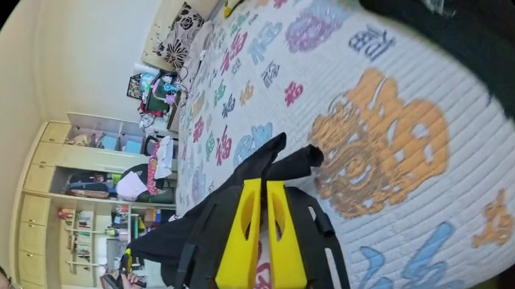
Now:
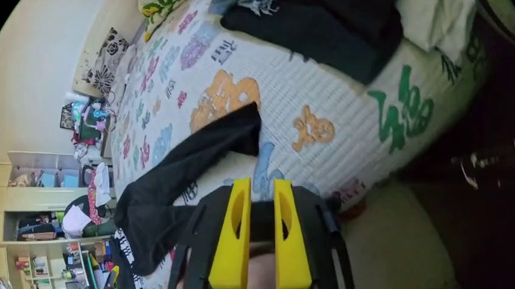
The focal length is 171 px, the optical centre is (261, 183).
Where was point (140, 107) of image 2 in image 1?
[221, 89]
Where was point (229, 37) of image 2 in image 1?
[377, 23]
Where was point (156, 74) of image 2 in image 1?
[245, 52]
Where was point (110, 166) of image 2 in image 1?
[176, 140]
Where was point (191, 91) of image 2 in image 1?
[313, 87]
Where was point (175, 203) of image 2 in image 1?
hidden
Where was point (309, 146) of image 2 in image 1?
[488, 245]
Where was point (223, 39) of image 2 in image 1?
[365, 24]
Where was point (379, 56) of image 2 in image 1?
out of view
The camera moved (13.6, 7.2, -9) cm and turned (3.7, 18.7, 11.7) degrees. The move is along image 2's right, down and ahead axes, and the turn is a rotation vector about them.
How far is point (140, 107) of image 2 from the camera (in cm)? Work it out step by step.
In image 1: (221, 89)
Lens distortion: too large to triangulate
Estimated depth ≈ 60.7 cm
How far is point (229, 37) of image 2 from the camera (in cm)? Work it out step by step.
In image 1: (377, 23)
Lens distortion: too large to triangulate
Estimated depth ≈ 30.3 cm
